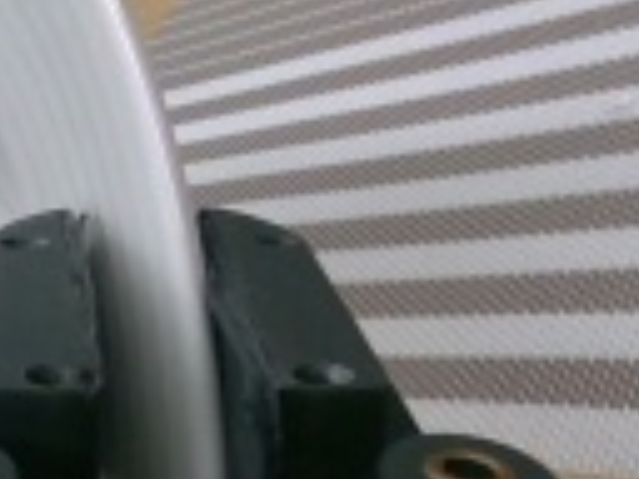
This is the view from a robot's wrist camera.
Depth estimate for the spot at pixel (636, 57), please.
about 28.8 centimetres

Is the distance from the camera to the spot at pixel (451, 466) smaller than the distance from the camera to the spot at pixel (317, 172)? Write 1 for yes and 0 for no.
1

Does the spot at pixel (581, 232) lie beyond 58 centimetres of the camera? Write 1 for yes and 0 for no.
0

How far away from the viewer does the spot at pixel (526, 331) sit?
about 24.5 centimetres

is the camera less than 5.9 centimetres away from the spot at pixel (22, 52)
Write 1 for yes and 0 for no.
0

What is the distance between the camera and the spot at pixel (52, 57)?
about 11.5 centimetres

